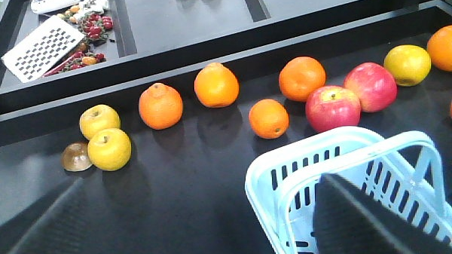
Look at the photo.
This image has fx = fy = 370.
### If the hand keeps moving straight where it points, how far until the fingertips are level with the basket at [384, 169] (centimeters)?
31.1

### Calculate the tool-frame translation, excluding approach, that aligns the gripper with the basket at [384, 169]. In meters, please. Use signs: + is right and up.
0.236, -0.178

